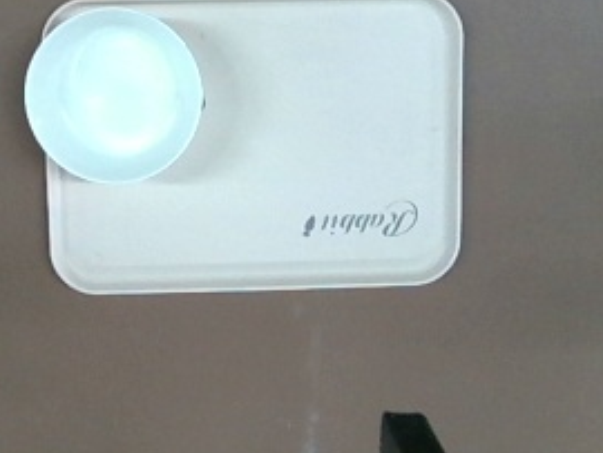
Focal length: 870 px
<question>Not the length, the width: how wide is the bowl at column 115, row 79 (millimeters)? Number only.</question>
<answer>120</answer>
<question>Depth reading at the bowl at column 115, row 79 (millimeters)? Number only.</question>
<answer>616</answer>
